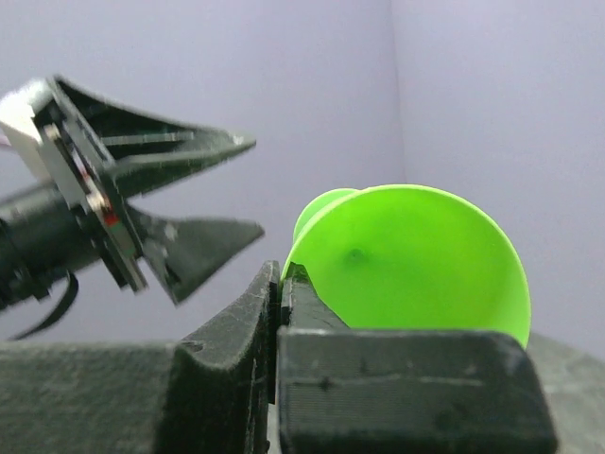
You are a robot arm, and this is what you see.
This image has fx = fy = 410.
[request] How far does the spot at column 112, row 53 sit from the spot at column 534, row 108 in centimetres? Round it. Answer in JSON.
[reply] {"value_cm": 61}
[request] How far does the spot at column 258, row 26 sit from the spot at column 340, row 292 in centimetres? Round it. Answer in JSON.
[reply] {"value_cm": 57}
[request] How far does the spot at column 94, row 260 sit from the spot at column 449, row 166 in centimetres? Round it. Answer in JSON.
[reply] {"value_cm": 69}
